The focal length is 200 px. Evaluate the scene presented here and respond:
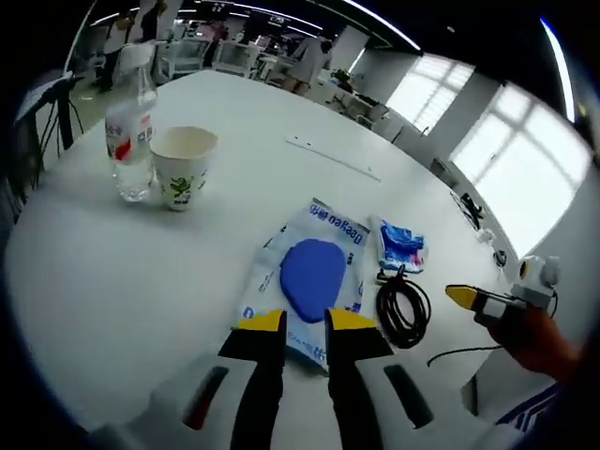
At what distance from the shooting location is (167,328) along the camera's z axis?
0.409ft

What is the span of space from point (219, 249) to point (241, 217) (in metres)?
0.055

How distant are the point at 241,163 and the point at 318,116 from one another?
0.517 meters

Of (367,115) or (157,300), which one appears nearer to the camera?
(157,300)

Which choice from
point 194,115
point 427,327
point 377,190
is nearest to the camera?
point 427,327

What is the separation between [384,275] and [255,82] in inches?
36.01

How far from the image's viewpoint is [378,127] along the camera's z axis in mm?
2889

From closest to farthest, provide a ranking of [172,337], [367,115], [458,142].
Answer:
1. [172,337]
2. [458,142]
3. [367,115]

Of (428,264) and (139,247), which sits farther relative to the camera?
(428,264)

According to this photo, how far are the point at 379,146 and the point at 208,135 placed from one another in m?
0.804

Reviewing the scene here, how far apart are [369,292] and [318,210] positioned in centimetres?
13.8

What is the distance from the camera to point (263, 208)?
0.875 feet

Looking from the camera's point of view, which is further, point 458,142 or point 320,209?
point 458,142

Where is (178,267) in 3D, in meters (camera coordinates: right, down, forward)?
(-0.127, 0.044, 0.165)

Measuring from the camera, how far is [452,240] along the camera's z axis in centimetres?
55.7

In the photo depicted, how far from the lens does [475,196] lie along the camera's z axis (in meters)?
1.819

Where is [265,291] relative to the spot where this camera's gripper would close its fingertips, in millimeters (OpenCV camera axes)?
(-37, 16, 58)

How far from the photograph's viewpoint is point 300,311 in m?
0.185

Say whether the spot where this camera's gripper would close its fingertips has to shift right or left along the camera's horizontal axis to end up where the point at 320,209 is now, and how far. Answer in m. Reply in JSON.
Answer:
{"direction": "right", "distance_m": 0.023}

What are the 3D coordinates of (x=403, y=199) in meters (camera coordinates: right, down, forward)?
(0.286, -0.071, 0.531)

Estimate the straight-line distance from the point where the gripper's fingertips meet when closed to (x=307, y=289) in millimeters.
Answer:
82

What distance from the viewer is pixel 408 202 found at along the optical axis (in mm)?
534

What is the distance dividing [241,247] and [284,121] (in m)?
0.430

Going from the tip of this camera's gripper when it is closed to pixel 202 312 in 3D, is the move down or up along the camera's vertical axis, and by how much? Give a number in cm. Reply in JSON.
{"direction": "down", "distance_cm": 3.2}

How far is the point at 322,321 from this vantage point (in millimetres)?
193

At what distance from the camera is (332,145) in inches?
20.89

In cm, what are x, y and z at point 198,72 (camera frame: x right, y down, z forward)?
(-47.2, -66.0, 58.1)
